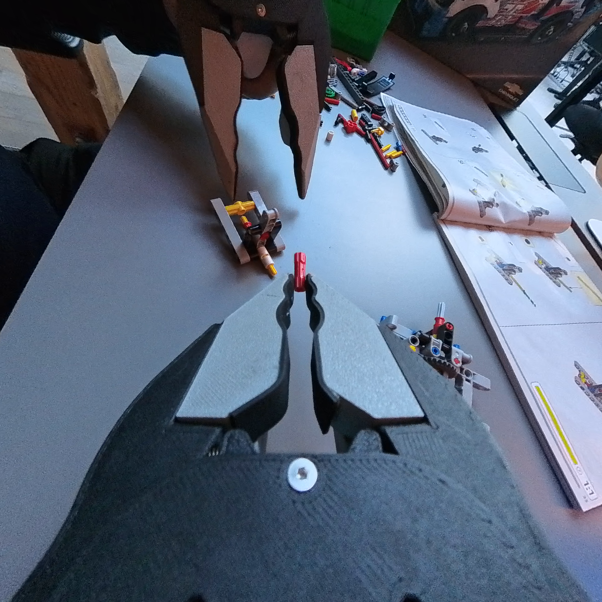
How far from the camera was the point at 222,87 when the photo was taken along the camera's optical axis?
0.565 ft

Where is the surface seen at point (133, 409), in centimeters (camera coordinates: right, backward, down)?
(-4.4, -6.6, 2.8)

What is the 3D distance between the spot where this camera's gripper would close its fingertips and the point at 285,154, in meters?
0.19

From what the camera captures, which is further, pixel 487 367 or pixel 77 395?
pixel 487 367

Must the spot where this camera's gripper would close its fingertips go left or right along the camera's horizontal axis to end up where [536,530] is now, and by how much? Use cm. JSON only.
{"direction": "right", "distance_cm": 4.3}

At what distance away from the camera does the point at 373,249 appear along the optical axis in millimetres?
241

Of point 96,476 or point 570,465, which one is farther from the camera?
point 570,465

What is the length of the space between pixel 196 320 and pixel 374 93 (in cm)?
44.6

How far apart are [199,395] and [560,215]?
44.6 centimetres

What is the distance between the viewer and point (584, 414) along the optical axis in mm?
207

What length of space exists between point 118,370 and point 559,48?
0.85 metres

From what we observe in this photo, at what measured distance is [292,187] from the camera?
0.25m

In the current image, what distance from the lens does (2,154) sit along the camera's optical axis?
24.8 centimetres

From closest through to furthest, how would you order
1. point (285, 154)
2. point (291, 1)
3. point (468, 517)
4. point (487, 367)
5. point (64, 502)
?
point (468, 517)
point (64, 502)
point (291, 1)
point (487, 367)
point (285, 154)

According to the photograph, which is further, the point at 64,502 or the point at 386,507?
the point at 64,502

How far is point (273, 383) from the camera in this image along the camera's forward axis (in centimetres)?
7.2

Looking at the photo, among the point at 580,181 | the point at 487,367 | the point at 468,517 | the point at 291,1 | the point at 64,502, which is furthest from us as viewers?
the point at 580,181

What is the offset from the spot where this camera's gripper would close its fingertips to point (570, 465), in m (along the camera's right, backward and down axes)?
(0.195, -0.030, 0.133)

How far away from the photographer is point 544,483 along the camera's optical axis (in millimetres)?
175

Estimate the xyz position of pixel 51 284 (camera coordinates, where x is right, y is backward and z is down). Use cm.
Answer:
(-15.1, -15.3, -1.0)

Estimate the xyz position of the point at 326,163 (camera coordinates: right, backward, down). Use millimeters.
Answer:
(29, -284, -155)

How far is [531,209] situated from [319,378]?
1.254ft

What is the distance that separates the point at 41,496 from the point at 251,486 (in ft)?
0.44

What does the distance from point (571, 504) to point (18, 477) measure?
32.4 centimetres

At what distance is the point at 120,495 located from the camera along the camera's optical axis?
50 millimetres

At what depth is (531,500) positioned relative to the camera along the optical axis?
0.550 ft

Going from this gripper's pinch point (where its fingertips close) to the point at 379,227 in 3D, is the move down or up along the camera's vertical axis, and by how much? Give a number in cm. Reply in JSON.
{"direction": "up", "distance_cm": 6.1}
